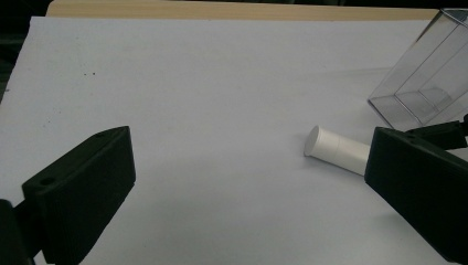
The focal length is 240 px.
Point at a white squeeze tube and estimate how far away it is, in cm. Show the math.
Location: (338, 150)
Opposite edges: (333, 163), (342, 137)
Span in the image = sqrt((342 - 333)^2 + (163 - 137)^2) = 28 px
True span ≈ 2.2 cm
Distance = focal length * true span / span in the image = 240 * 2.2 / 28 = 18.9 cm
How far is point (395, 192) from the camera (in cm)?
8.1
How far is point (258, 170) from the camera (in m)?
0.190
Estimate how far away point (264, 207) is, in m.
0.172
